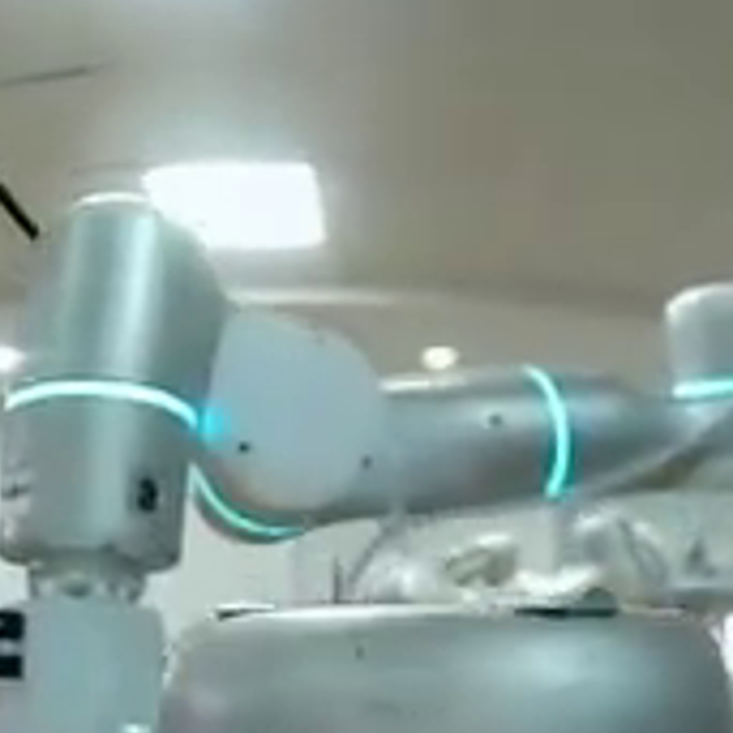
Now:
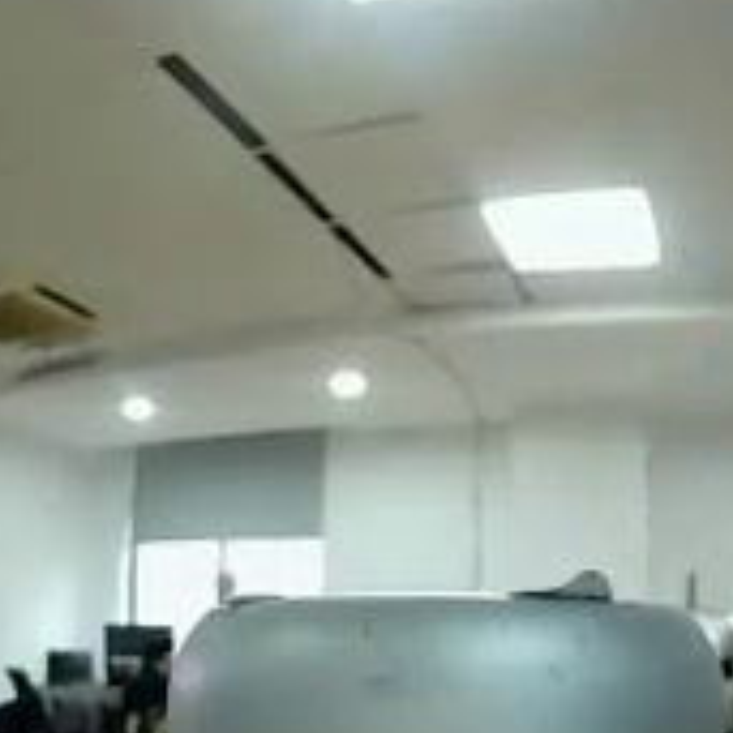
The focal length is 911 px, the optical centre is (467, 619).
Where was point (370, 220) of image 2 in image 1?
[29, 181]
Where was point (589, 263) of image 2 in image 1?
[253, 241]
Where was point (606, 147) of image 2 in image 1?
[280, 117]
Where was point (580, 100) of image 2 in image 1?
[256, 66]
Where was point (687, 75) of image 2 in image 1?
[371, 46]
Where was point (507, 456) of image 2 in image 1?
hidden
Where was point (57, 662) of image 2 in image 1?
out of view
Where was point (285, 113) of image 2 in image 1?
out of view
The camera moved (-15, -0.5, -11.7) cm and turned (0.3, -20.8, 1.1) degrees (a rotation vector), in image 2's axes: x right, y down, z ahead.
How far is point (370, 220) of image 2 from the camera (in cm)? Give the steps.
Match in image 1: (29, 181)
Lens distortion: too large to triangulate
Depth by eye ≈ 315.8 cm
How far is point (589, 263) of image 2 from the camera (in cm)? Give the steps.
Match in image 1: (253, 241)
Lens distortion: too large to triangulate
Depth by eye ≈ 353.6 cm
